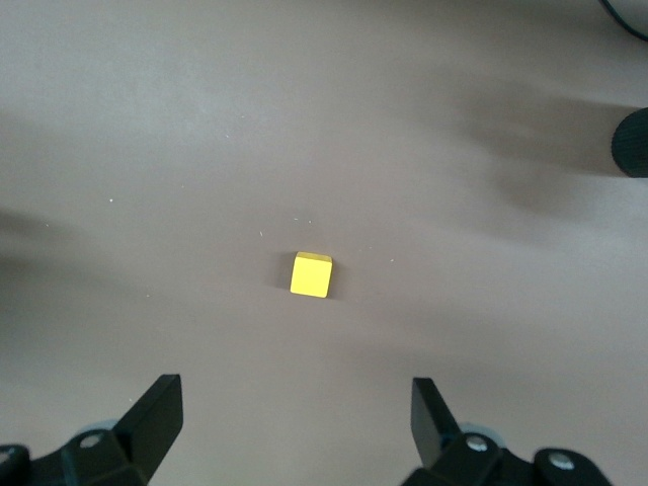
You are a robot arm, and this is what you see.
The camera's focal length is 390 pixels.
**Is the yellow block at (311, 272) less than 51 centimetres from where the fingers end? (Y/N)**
Y

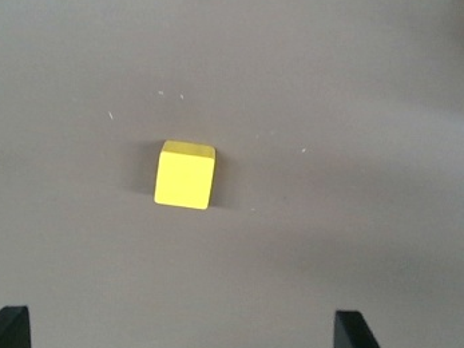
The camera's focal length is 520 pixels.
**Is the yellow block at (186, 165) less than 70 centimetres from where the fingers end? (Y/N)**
Y

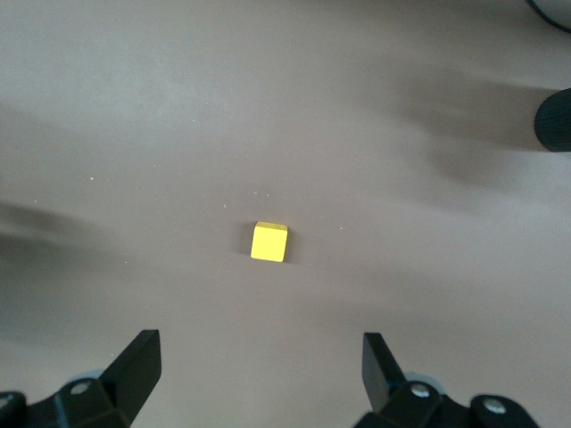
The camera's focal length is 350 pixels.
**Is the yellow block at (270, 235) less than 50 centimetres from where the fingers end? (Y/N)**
Y

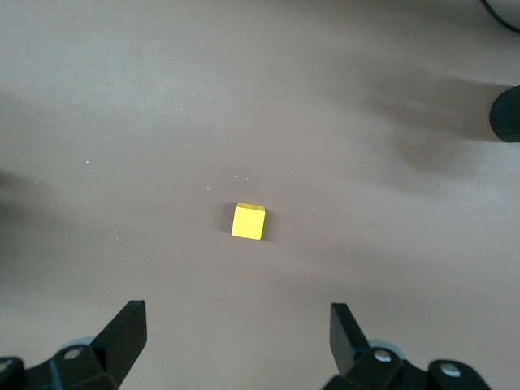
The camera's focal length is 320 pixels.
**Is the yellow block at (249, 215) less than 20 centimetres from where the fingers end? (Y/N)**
N

